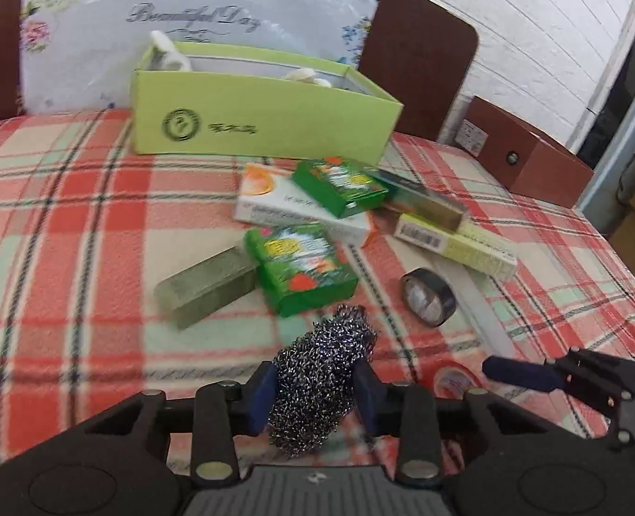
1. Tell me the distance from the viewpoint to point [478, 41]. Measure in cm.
Close to 48.1 centimeters.
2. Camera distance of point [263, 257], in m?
Approximately 0.224 meters.
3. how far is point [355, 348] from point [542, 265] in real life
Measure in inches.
Just about 14.9 inches.
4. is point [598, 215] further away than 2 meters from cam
no
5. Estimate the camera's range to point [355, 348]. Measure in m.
Approximately 0.146 meters.
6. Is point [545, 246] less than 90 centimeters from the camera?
yes
